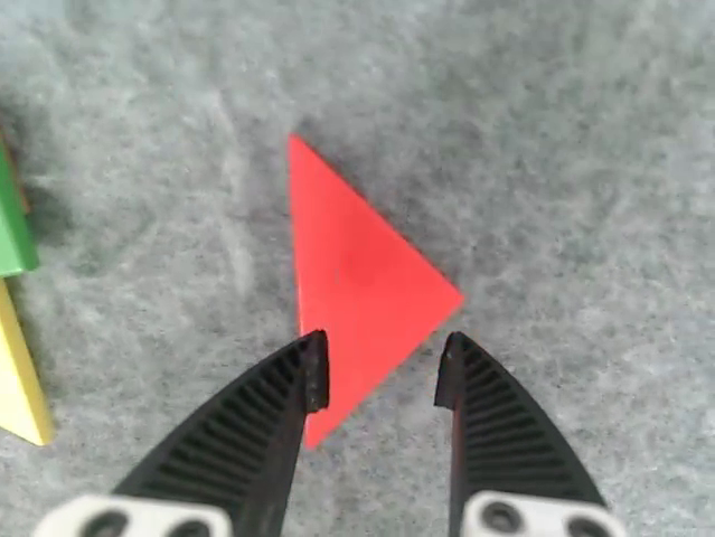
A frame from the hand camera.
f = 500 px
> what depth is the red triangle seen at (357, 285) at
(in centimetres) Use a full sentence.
The camera depth at the red triangle seen at (357, 285) is 15.3 cm.
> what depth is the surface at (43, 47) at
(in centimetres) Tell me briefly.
The camera depth at the surface at (43, 47) is 13.8 cm.
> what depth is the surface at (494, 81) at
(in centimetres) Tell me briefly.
The camera depth at the surface at (494, 81) is 14.3 cm.
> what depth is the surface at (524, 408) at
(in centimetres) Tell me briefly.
The camera depth at the surface at (524, 408) is 10.0 cm.
